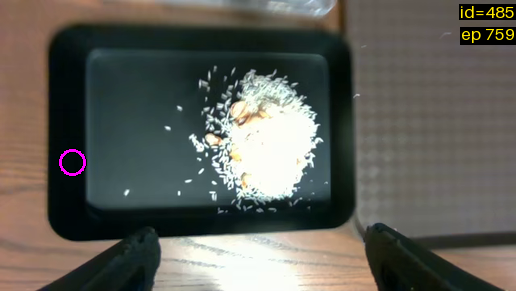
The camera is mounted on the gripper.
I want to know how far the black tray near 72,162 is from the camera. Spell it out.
two hundred forty millimetres

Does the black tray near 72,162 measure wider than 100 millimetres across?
yes

